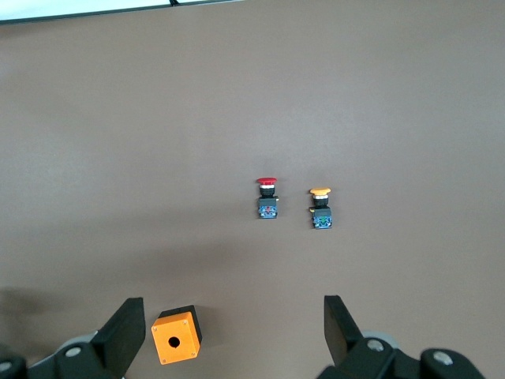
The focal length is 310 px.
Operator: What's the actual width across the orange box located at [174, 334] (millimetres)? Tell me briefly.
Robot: Approximately 84 mm.
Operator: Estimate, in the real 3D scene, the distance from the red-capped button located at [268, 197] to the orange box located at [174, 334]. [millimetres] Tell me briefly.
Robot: approx 314 mm
